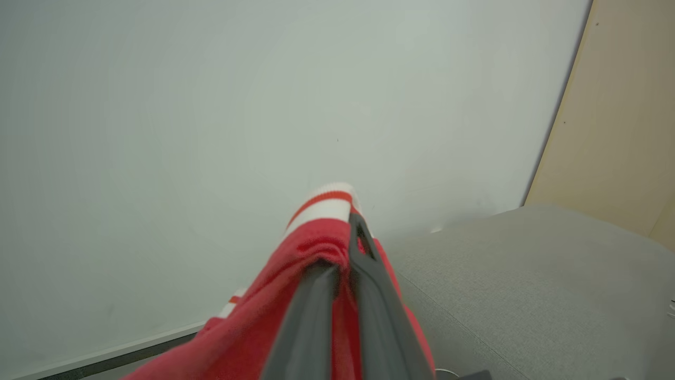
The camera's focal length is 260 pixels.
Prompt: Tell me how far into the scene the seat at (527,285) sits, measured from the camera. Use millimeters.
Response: 586 mm.

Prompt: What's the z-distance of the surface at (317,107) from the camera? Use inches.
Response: 27.5 in.

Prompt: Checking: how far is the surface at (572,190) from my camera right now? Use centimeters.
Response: 123.3 cm.

